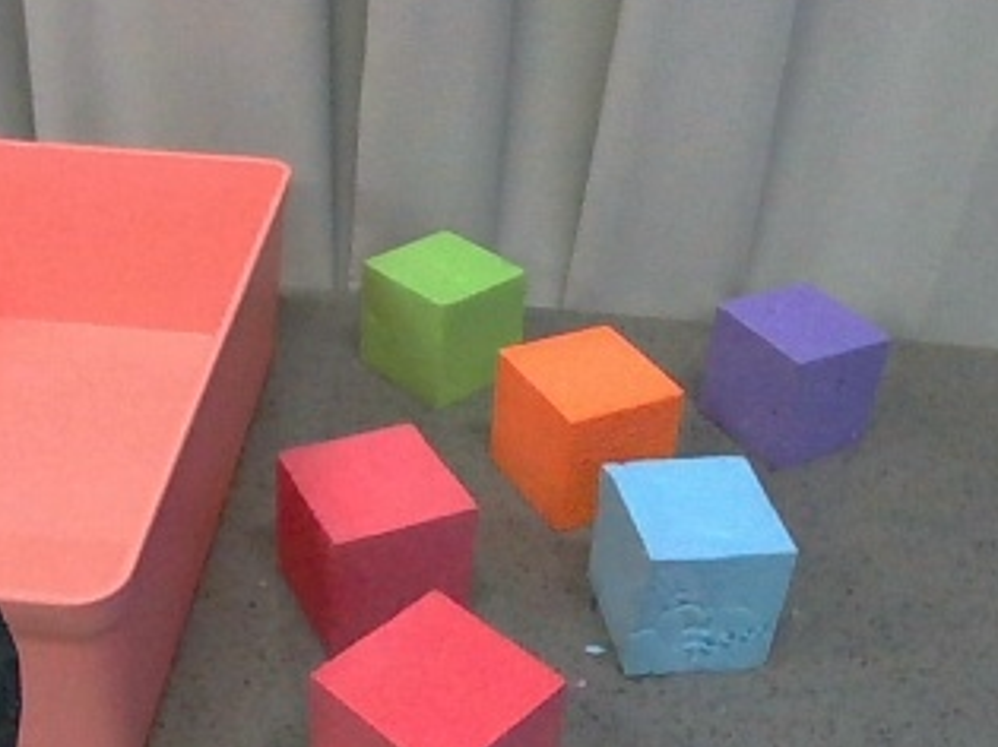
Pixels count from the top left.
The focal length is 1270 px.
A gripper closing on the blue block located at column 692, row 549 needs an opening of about 8.1 centimeters.
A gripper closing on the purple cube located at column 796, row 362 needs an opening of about 8.1 centimeters.
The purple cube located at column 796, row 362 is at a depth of 57.6 centimeters.
